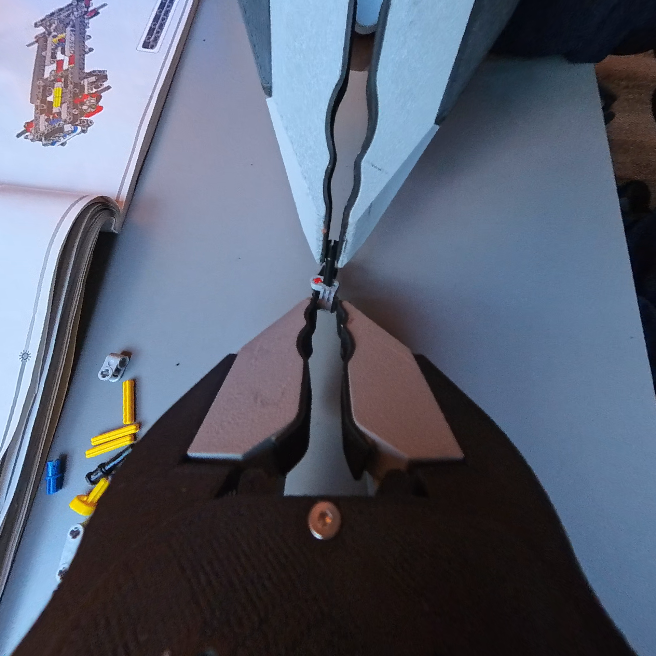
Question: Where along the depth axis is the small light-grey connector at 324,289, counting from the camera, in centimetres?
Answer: I'd say 14.0 centimetres.

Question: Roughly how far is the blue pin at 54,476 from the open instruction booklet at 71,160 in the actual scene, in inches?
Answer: It's about 8.0 inches.

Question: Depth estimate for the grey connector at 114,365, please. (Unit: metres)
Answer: 0.152 metres, roughly.

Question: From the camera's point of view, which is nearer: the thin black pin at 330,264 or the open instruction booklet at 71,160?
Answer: Looks like the thin black pin.

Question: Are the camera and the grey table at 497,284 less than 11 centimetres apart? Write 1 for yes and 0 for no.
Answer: 0

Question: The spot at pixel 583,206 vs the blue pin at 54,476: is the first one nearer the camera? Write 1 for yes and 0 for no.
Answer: 0

